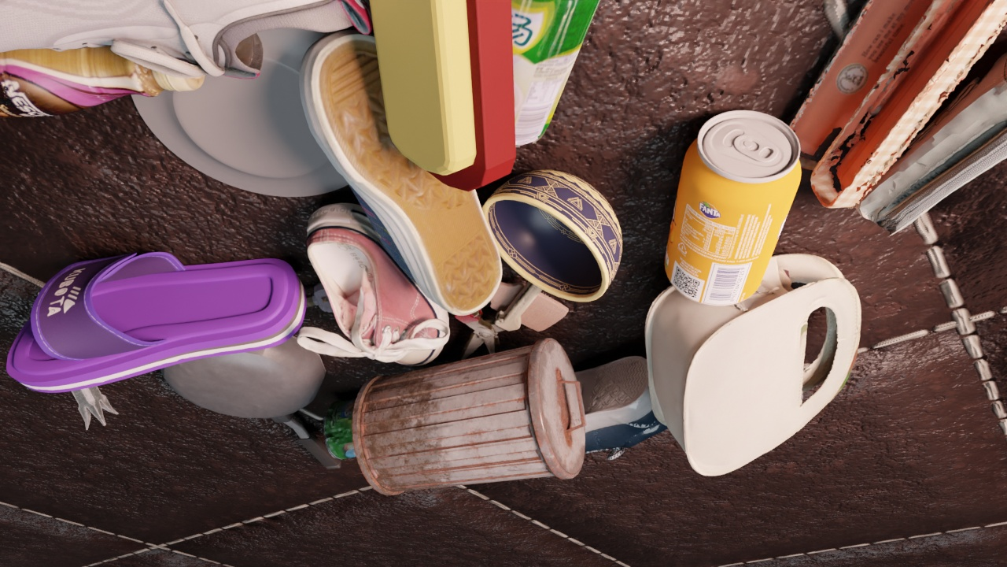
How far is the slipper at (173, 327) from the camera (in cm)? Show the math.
Opposite edges: (9, 350), (303, 289)
Actual size across the view: about 26.1 cm
Size in pixels = sqrt((303 - 9)^2 + (350 - 289)^2) = 300 px
Focal length: about 720 px
Depth = focal length * actual size / size in pixels = 720 * 26.1 / 300 = 62.6 cm
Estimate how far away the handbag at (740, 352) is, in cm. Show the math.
Opposite edges: (772, 256), (772, 448)
Actual size across the view: about 17.6 cm
Size in pixels = 448 - 256 = 192 px
Depth = focal length * actual size / size in pixels = 720 * 17.6 / 192 = 66.0 cm
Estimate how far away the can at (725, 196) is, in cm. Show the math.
Opposite edges: (763, 113), (694, 301)
Actual size across the view: about 14.9 cm
Size in pixels = sqrt((763 - 694)^2 + (301 - 113)^2) = 200 px
Depth = focal length * actual size / size in pixels = 720 * 14.9 / 200 = 53.6 cm
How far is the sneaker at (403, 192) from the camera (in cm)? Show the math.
Opposite edges: (315, 44), (487, 303)
Actual size across the view: about 22.5 cm
Size in pixels = sqrt((487 - 315)^2 + (303 - 44)^2) = 311 px
Depth = focal length * actual size / size in pixels = 720 * 22.5 / 311 = 52.1 cm
